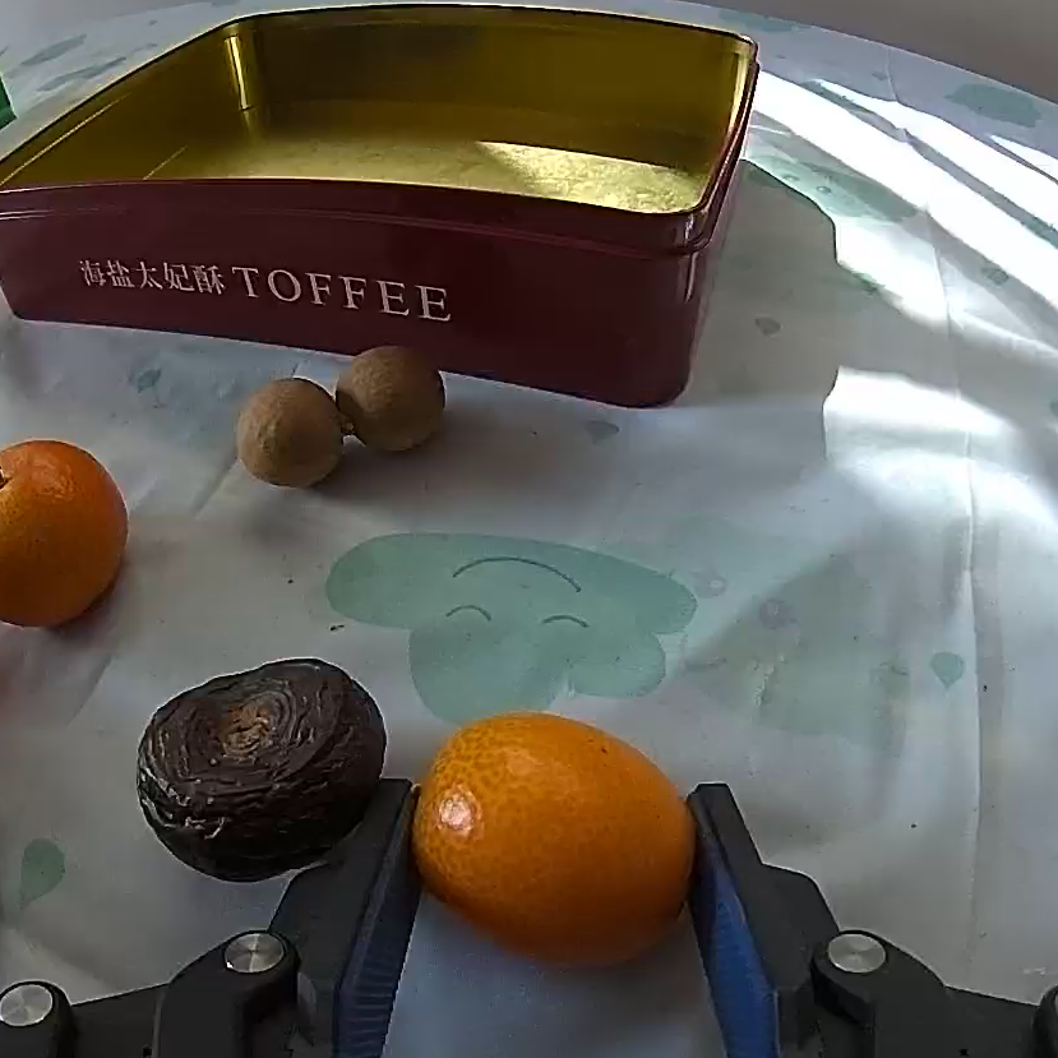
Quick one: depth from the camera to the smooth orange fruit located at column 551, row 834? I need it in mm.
96mm.
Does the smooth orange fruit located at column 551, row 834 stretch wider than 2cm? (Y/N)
Y.
